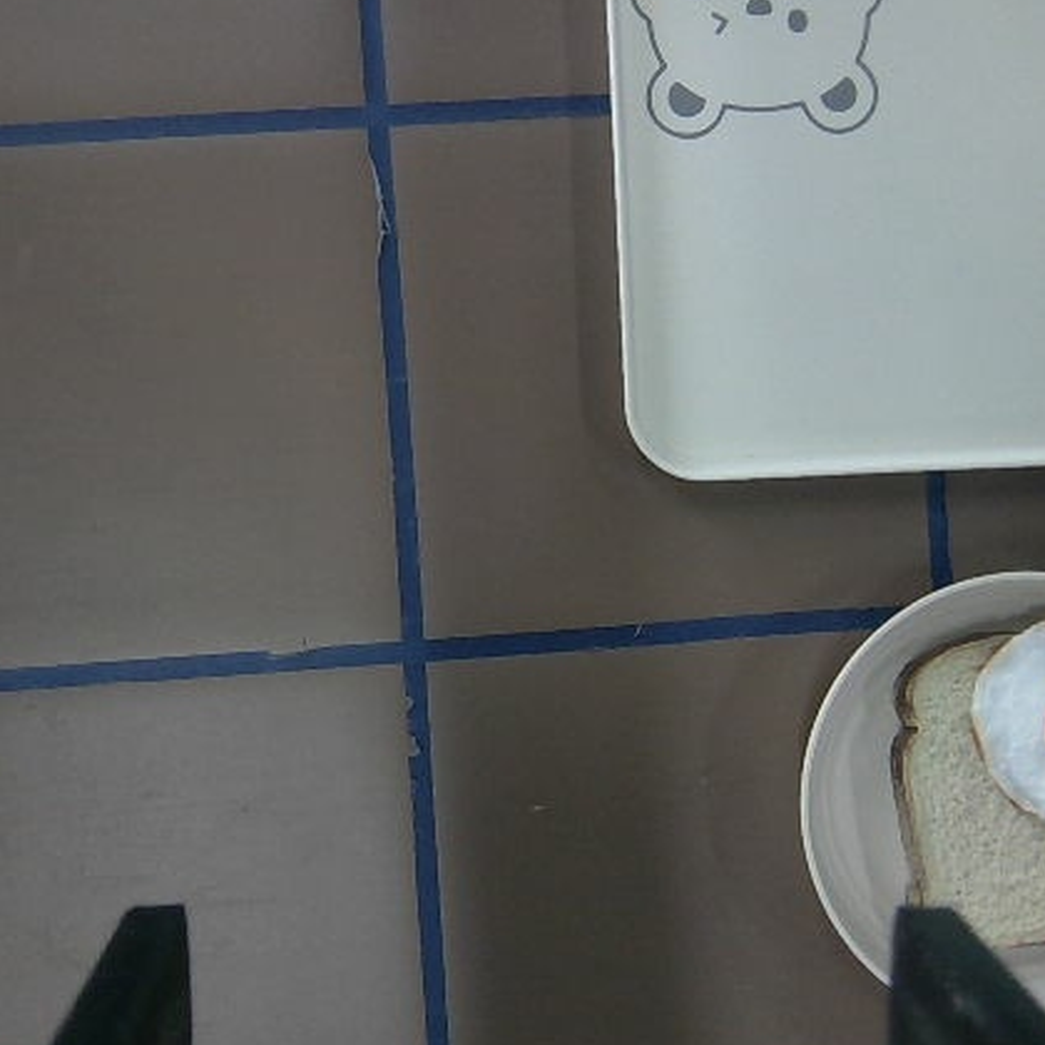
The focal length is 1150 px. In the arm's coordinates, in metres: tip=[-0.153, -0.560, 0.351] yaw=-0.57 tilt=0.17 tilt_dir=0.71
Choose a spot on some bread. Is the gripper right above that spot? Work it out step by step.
Bread: at (1023, 879)
Spot straight below the gripper: (440, 687)
Error right in the image ≈ 0.253 m
Error up in the image ≈ -0.089 m
Image right, in the arm's axes = (cos(yaw), sin(yaw)) = (cos(-0.57), sin(-0.57)) = (0.842, -0.540)
Image up, in the arm's axes = (-sin(yaw), cos(yaw)) = (0.540, 0.842)
Move = error right × image right + error up × image up = 0.253 × (0.842, -0.540) + (-0.089) × (0.540, 0.842) = (0.165, -0.212) m
New position = tip + move = (-0.153, -0.560) + (0.165, -0.212) = (0.012, -0.772) m
Length of the move = √(0.165² + (-0.212)²) = 0.269 m
Lined up (within 0.02 m)? 0.269 ≥ 0.02, so no
